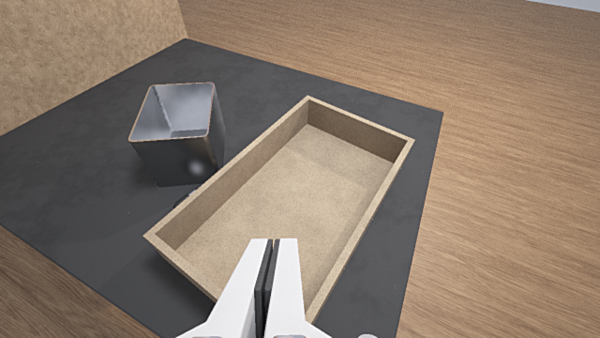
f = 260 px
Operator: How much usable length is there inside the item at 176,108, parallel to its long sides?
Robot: About 0.132m
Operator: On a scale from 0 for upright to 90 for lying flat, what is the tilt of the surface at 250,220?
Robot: About 90°
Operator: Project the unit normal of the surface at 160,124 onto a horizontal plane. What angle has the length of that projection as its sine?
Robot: About 90°
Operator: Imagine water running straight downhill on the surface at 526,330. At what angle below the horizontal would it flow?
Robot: About 0°
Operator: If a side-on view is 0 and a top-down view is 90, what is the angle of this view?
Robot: About 50°
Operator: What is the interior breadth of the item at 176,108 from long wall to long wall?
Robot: About 0.099m
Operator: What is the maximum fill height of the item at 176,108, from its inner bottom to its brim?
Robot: About 0.099m
